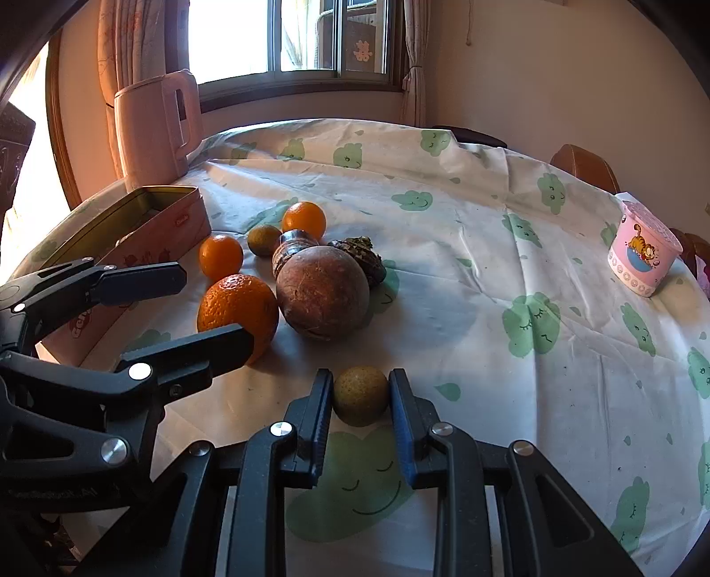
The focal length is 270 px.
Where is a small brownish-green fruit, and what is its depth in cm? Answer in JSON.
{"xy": [360, 395], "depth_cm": 10.3}
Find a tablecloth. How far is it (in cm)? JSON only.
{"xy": [466, 249], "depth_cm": 21.4}
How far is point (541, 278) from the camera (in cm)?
18.9
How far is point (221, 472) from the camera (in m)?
0.061
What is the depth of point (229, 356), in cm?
9.2
